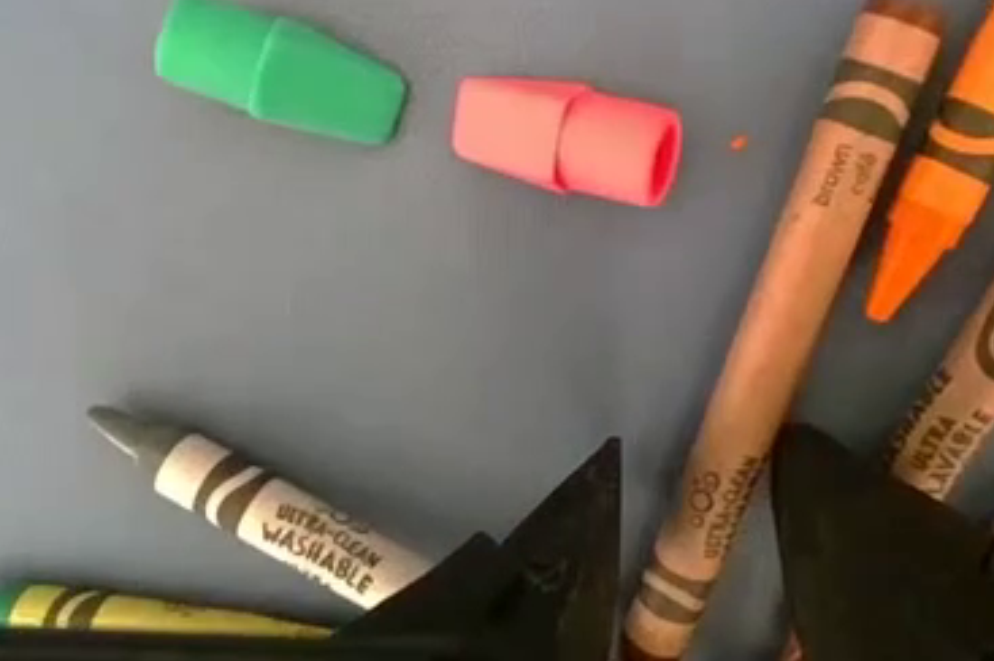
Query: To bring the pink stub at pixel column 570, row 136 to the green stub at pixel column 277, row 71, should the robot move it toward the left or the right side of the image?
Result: left
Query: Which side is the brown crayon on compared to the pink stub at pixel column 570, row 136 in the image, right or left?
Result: right
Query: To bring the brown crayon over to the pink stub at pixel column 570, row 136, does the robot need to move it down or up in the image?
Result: up
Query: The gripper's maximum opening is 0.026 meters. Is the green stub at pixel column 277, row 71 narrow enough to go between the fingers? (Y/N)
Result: Y
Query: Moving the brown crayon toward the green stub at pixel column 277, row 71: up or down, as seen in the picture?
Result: up
